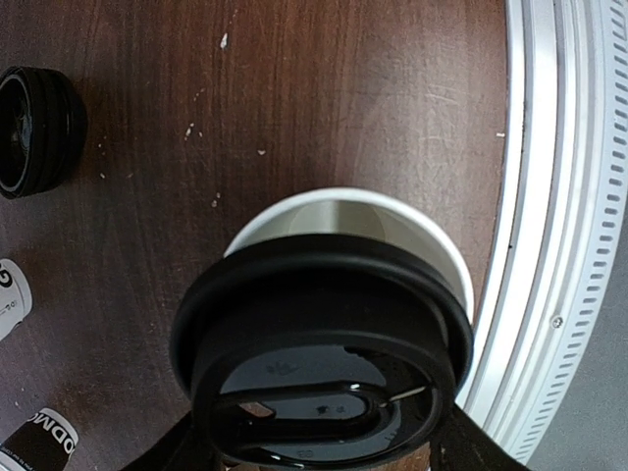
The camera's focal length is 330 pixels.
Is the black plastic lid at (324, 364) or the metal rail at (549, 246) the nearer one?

The black plastic lid, it seems.

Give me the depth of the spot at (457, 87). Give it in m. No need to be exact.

I'd say 0.18m.

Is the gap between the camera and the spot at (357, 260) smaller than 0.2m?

Yes.

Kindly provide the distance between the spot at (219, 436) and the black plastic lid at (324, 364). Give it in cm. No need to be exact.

About 4cm, straight-line.

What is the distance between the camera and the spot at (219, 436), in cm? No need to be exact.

It's about 7cm away.

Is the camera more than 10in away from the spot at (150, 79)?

No.

